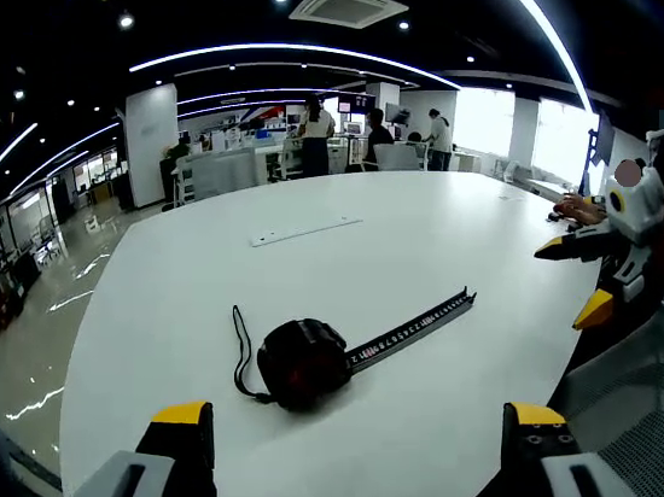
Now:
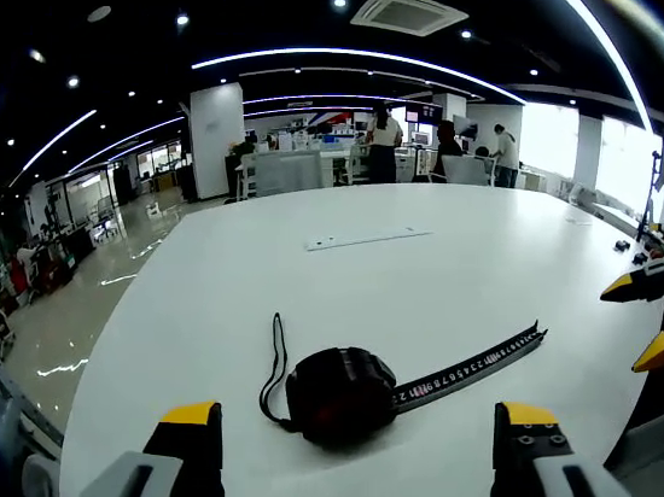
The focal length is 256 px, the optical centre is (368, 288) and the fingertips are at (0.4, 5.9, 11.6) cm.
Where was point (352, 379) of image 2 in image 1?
[312, 343]
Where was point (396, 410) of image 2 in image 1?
[351, 371]
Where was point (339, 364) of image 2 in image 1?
[299, 333]
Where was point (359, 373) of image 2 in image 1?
[316, 337]
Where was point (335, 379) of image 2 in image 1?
[298, 345]
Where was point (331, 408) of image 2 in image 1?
[300, 370]
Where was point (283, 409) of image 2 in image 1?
[257, 383]
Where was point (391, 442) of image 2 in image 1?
[351, 399]
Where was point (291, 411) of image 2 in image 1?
[265, 381]
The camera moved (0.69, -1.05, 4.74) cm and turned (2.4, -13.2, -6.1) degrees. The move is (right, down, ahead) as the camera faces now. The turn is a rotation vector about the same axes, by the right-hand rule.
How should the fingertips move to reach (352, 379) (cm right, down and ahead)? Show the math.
Match in image 1: (312, 343)
Lens distortion: too large to triangulate
Estimated depth ≈ 16.6 cm
Right of the camera ≈ -1.1 cm
Down from the camera ≈ 6.2 cm
From the fingertips = (right, down, depth) − fingertips = (-1.1, 6.2, 16.6) − (0.4, 5.9, 11.6) = (-1.5, 0.3, 5.0) cm
Between the fingers? no
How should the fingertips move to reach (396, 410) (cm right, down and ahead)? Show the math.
Match in image 1: (351, 371)
Lens distortion: too large to triangulate
Estimated depth ≈ 21.5 cm
Right of the camera ≈ 2.6 cm
Down from the camera ≈ 11.2 cm
From the fingertips = (right, down, depth) − fingertips = (2.6, 11.2, 21.5) − (0.4, 5.9, 11.6) = (2.2, 5.3, 9.9) cm
Between the fingers? no
